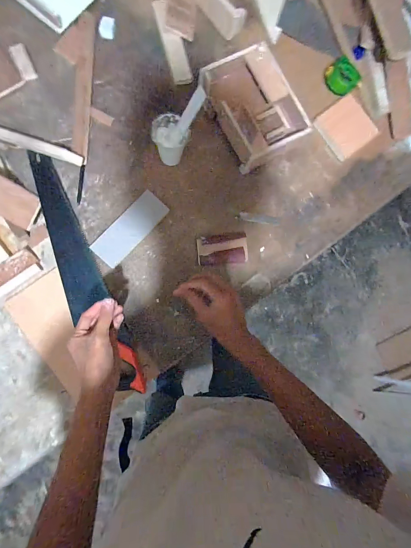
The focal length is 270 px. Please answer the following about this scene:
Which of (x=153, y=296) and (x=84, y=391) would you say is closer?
(x=84, y=391)

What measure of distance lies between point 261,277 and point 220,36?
1.852ft

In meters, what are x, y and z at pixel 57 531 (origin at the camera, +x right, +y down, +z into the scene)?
(-0.174, 0.304, 0.319)

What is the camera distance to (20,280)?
581 millimetres

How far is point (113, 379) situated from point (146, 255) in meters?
0.255

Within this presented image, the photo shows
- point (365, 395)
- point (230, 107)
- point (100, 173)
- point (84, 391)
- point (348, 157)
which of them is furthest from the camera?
point (365, 395)

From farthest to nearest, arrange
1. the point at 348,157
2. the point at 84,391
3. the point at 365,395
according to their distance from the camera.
the point at 365,395, the point at 348,157, the point at 84,391

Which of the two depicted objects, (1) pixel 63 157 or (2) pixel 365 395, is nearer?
(1) pixel 63 157

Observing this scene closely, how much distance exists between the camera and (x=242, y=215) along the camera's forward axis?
594 mm

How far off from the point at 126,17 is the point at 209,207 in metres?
0.452

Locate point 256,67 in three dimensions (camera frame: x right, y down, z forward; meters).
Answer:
(0.100, -0.406, 0.532)

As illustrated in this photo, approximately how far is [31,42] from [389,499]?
91.39 inches

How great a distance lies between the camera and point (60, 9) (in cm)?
59.9

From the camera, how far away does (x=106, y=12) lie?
1.917 ft

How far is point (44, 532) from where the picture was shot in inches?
12.50

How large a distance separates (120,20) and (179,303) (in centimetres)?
62.6

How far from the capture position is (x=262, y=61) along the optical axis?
53.1 centimetres

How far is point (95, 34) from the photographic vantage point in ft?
1.910

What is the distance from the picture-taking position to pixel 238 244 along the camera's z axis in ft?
1.881

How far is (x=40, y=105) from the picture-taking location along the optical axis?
1.841 feet

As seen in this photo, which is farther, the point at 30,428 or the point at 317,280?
the point at 317,280

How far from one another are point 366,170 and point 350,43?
1.051 feet

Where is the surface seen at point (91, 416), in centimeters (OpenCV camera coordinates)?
(-16.2, 20.0, 38.2)
